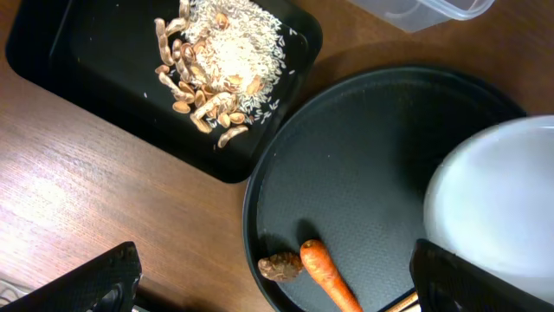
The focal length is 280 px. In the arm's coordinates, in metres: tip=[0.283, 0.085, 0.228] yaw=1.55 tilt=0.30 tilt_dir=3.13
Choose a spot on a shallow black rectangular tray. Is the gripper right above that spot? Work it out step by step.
Shallow black rectangular tray: pixel (69, 61)
Where the gripper would land: (277, 154)
Gap right in the image ~ -0.231 m
Gap up in the image ~ 0.102 m
Image right, in the arm's axes = (cos(yaw), sin(yaw)) = (cos(1.55), sin(1.55)) = (0.021, 1.000)
Image up, in the arm's axes = (-sin(yaw), cos(yaw)) = (-1.000, 0.021)
Move = gap right * image right + gap up * image up = -0.231 * (0.021, 1.000) + 0.102 * (-1.000, 0.021) = (-0.107, -0.229) m
New position = tip + move = (0.283, 0.085) + (-0.107, -0.229) = (0.176, -0.144) m
Length of the move = sqrt((-0.107)**2 + (-0.229)**2) = 0.253 m
Lined up (within 0.02 m)? 0.253 >= 0.02, so no
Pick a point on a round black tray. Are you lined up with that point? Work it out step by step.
Round black tray: pixel (363, 156)
Where the gripper would land: (277, 154)
Gap right in the image ~ 0.101 m
Gap up in the image ~ -0.001 m
Image right, in the arm's axes = (cos(yaw), sin(yaw)) = (cos(1.55), sin(1.55)) = (0.021, 1.000)
Image up, in the arm's axes = (-sin(yaw), cos(yaw)) = (-1.000, 0.021)
Move = gap right * image right + gap up * image up = 0.101 * (0.021, 1.000) + (-0.001) * (-1.000, 0.021) = (0.003, 0.101) m
New position = tip + move = (0.283, 0.085) + (0.003, 0.101) = (0.286, 0.186) m
Length of the move = sqrt(0.003**2 + 0.101**2) = 0.101 m
Lined up (within 0.02 m)? 0.101 >= 0.02, so no
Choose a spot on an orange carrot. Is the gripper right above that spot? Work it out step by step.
Orange carrot: pixel (326, 275)
Where the gripper would land: (277, 154)
Gap right in the image ~ 0.060 m
Gap up in the image ~ -0.139 m
Image right, in the arm's axes = (cos(yaw), sin(yaw)) = (cos(1.55), sin(1.55)) = (0.021, 1.000)
Image up, in the arm's axes = (-sin(yaw), cos(yaw)) = (-1.000, 0.021)
Move = gap right * image right + gap up * image up = 0.060 * (0.021, 1.000) + (-0.139) * (-1.000, 0.021) = (0.140, 0.057) m
New position = tip + move = (0.283, 0.085) + (0.140, 0.057) = (0.423, 0.142) m
Length of the move = sqrt(0.140**2 + 0.057**2) = 0.151 m
Lined up (within 0.02 m)? 0.151 >= 0.02, so no
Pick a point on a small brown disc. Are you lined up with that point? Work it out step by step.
Small brown disc: pixel (279, 267)
Where the gripper would land: (277, 154)
Gap right in the image ~ 0.004 m
Gap up in the image ~ -0.132 m
Image right, in the arm's axes = (cos(yaw), sin(yaw)) = (cos(1.55), sin(1.55)) = (0.021, 1.000)
Image up, in the arm's axes = (-sin(yaw), cos(yaw)) = (-1.000, 0.021)
Move = gap right * image right + gap up * image up = 0.004 * (0.021, 1.000) + (-0.132) * (-1.000, 0.021) = (0.132, 0.001) m
New position = tip + move = (0.283, 0.085) + (0.132, 0.001) = (0.415, 0.086) m
Length of the move = sqrt(0.132**2 + 0.001**2) = 0.132 m
Lined up (within 0.02 m)? 0.132 >= 0.02, so no
